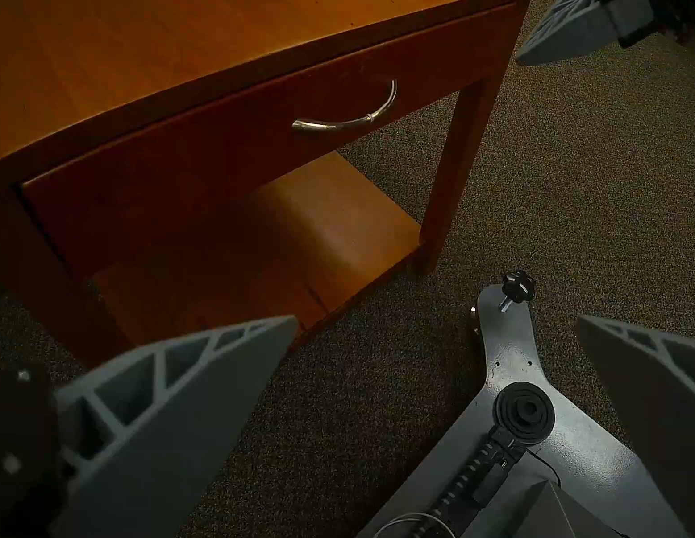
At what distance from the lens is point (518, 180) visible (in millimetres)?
1081

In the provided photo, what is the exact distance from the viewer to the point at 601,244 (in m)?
0.98

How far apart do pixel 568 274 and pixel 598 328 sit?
0.95 m

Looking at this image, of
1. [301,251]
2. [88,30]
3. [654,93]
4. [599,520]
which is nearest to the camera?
[88,30]

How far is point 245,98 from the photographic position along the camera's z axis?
0.934ft

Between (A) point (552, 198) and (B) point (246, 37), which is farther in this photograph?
(A) point (552, 198)

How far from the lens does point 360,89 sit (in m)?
0.35

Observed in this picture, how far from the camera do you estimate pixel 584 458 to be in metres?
0.62

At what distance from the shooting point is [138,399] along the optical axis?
0.279ft

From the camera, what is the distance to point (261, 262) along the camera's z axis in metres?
0.78

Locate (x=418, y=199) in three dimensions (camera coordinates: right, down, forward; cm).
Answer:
(16.2, -15.8, 101.4)

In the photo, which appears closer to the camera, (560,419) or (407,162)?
(560,419)

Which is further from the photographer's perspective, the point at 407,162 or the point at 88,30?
the point at 407,162

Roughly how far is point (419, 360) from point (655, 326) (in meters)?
0.55

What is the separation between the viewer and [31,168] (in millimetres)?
225

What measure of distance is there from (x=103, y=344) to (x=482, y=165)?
975 millimetres

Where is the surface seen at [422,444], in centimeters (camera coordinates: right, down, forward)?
(12.0, 29.4, 73.0)

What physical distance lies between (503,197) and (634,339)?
104.1cm

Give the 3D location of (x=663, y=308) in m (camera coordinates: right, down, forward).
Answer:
(0.722, 0.110, 0.883)

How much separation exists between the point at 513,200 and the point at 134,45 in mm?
953

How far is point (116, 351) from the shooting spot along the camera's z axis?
39.3 cm

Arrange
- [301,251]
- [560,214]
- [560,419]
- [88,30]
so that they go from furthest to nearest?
[560,214] > [301,251] > [560,419] > [88,30]

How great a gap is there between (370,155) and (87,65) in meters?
0.88
